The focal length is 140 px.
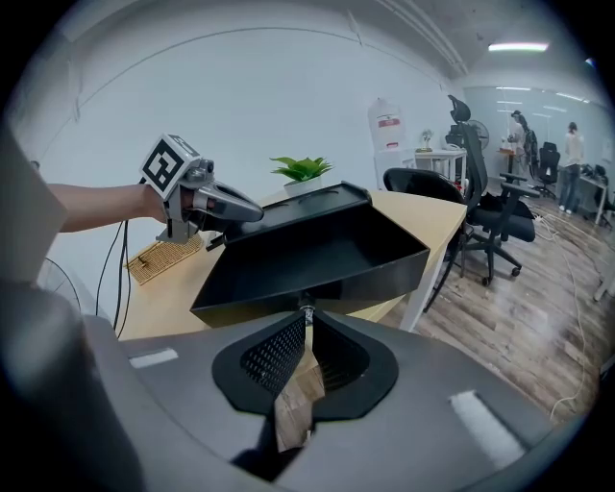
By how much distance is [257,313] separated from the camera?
0.414 feet

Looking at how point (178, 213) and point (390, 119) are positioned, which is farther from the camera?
point (390, 119)

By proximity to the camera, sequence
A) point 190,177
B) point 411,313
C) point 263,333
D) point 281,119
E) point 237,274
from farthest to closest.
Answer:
point 281,119 → point 411,313 → point 237,274 → point 190,177 → point 263,333

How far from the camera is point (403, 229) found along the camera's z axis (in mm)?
133

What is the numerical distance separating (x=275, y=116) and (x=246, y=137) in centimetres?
25.2

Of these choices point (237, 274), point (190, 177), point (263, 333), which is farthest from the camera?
point (237, 274)

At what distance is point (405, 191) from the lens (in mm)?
642

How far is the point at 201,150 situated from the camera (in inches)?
26.72

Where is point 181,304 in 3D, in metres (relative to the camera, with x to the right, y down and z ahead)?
(-0.251, 0.123, 0.217)

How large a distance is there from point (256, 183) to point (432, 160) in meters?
2.597

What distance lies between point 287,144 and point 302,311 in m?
1.102

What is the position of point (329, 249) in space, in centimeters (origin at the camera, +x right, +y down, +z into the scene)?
(3.1, 1.2, 22.3)

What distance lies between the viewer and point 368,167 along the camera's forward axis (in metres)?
1.275

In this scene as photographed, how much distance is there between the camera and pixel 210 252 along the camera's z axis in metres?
0.389

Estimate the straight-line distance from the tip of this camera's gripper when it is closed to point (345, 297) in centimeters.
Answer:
4.3

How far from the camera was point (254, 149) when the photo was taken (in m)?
0.826

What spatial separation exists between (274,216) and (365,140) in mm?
1413

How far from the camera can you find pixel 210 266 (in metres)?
0.311

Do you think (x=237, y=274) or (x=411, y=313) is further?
(x=411, y=313)

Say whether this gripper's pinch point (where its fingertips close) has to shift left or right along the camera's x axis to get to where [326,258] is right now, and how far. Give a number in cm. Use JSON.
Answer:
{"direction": "right", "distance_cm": 3.2}

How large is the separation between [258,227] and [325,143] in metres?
1.113

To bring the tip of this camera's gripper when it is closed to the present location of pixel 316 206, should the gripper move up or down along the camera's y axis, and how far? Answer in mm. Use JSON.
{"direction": "up", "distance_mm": 113}

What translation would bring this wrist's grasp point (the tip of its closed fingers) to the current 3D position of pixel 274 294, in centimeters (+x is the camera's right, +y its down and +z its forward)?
(-2.2, -0.9, 0.9)

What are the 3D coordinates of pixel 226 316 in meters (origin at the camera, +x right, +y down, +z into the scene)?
(-0.084, 0.076, 0.126)

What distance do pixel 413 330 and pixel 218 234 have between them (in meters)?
1.063

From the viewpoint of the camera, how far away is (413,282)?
127 millimetres

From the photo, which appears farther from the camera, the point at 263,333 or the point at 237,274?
the point at 237,274
